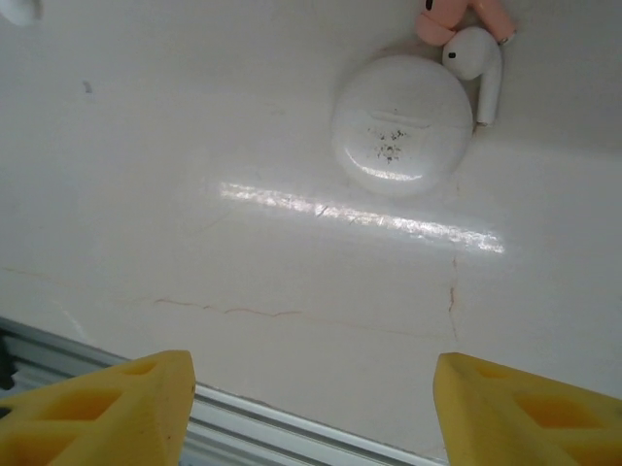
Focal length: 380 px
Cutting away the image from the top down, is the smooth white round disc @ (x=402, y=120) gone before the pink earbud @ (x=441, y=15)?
no

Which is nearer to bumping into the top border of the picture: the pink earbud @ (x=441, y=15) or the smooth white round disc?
the pink earbud

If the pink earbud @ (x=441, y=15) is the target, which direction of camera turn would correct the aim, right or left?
right

